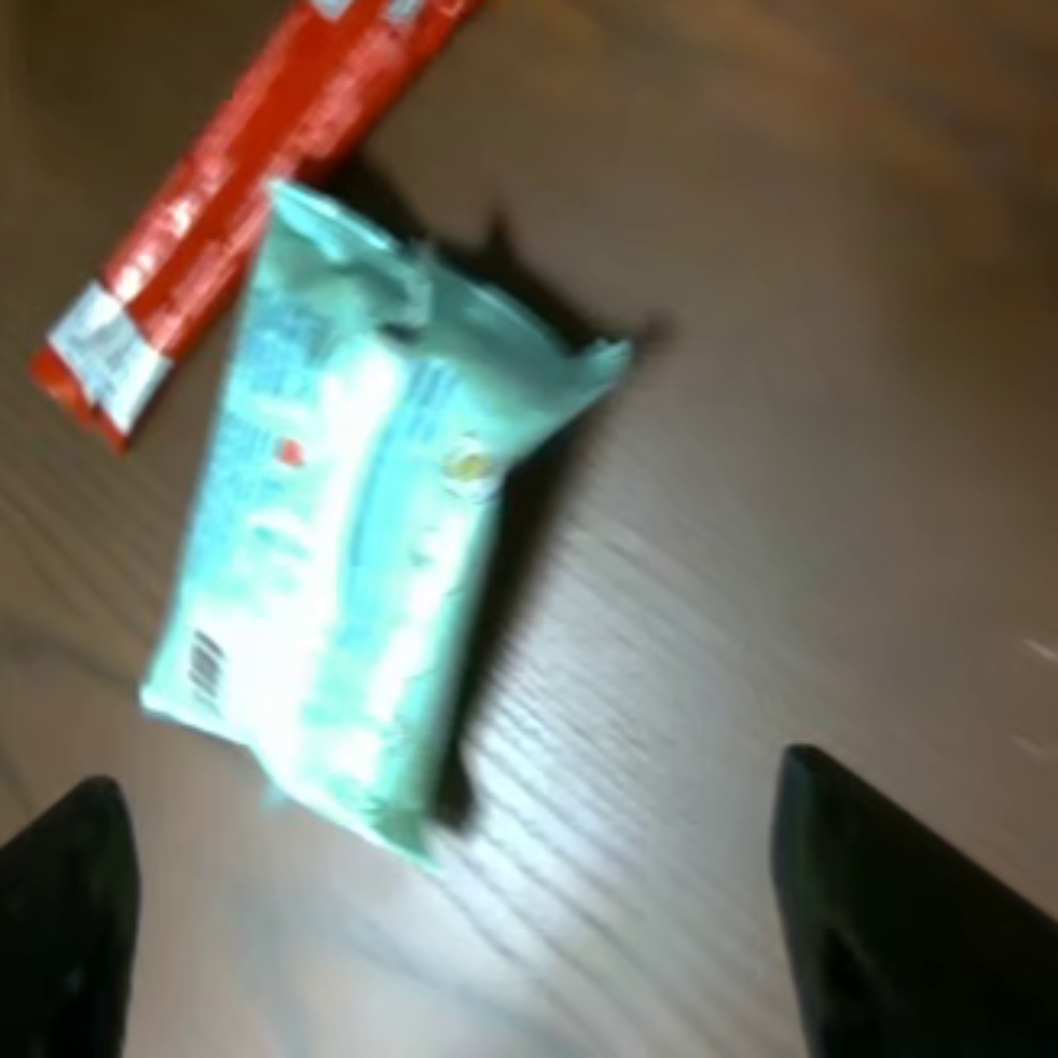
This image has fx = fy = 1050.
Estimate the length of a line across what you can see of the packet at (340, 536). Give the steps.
Real size ≈ 10.9 cm
Opposite edges: (252, 748), (452, 270)
Apparent size = sqrt((452 - 252)^2 + (748 - 270)^2) = 518 px
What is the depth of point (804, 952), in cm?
9.2
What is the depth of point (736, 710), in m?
0.21
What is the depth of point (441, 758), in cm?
23.6
